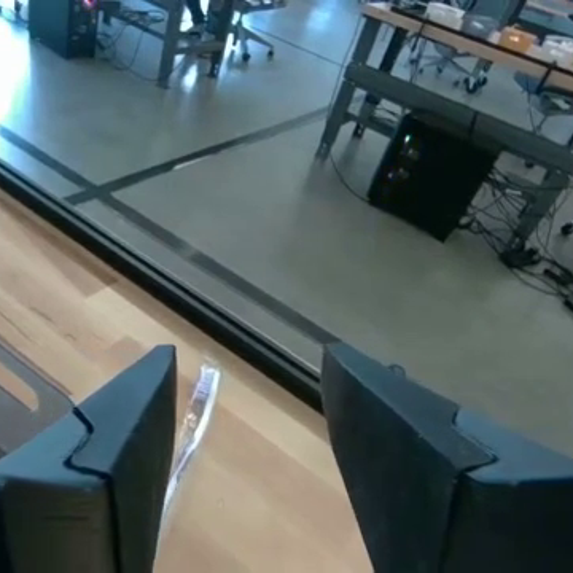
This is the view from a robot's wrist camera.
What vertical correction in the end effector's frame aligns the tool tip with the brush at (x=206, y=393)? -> 16.2 centimeters down
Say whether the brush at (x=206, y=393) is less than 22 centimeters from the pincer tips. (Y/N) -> N
